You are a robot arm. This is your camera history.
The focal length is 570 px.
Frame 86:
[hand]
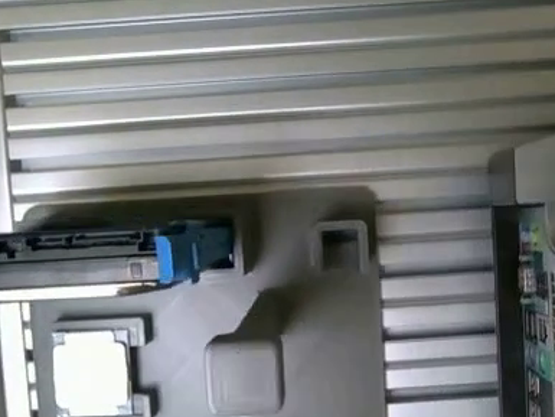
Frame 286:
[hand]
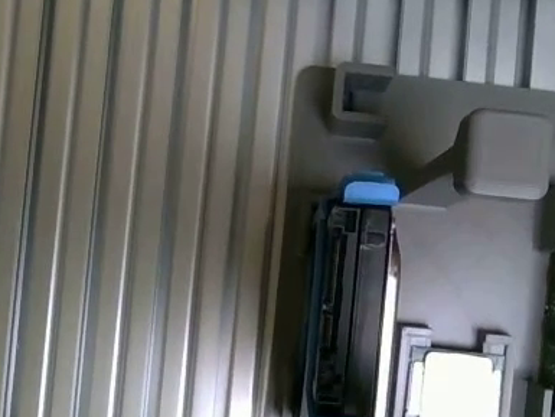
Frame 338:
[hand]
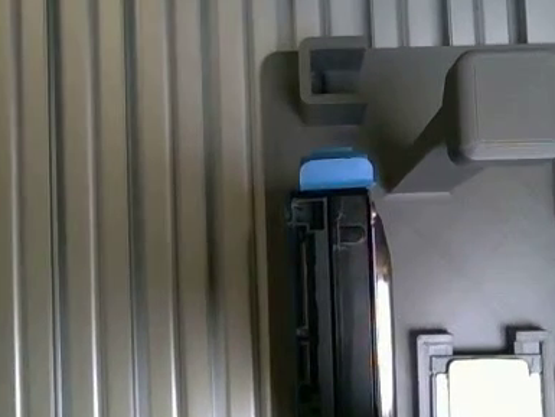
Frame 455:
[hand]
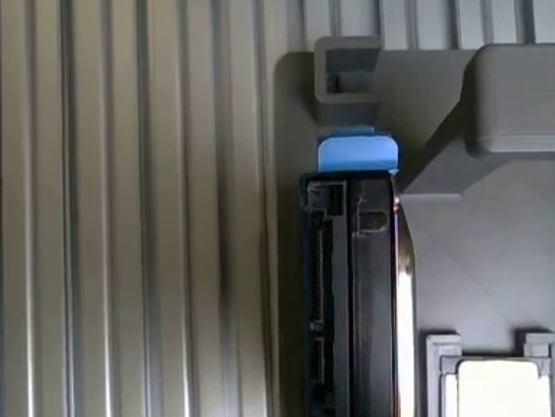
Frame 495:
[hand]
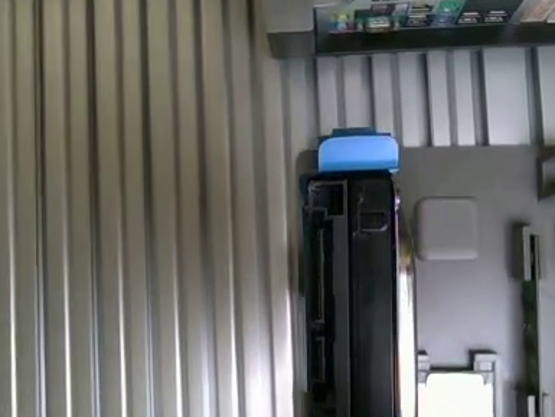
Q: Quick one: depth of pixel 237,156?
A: 41.0 centimeters
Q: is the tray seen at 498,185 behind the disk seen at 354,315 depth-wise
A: Yes
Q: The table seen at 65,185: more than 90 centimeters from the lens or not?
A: No
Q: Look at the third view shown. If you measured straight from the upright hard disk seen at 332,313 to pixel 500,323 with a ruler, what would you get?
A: 17.0 centimeters
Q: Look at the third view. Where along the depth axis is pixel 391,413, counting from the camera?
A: 12.8 centimeters
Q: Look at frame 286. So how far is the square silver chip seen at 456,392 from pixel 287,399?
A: 9.3 centimeters
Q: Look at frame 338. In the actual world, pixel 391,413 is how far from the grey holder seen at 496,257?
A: 16.4 centimeters
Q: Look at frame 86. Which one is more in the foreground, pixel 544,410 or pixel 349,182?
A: Pixel 544,410
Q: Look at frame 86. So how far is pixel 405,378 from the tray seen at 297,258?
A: 10.1 centimeters
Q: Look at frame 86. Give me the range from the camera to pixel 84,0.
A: 36.1 centimeters
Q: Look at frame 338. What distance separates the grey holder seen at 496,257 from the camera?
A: 26.9 centimeters
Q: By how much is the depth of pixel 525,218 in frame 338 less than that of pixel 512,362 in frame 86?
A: 5.1 centimeters
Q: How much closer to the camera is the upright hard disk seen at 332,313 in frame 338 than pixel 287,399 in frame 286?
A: 18.5 centimeters
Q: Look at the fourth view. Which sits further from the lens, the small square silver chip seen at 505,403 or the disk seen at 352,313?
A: The small square silver chip
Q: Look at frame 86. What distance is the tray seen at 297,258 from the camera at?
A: 34.4 centimeters
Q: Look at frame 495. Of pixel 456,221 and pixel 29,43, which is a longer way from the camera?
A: Pixel 29,43
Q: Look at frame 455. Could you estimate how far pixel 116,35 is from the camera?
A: 30.5 centimeters
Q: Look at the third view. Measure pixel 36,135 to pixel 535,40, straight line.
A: 25.9 centimeters
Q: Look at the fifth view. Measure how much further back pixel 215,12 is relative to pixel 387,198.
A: 30.5 centimeters
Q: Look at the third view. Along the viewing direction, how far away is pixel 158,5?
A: 30.2 centimeters
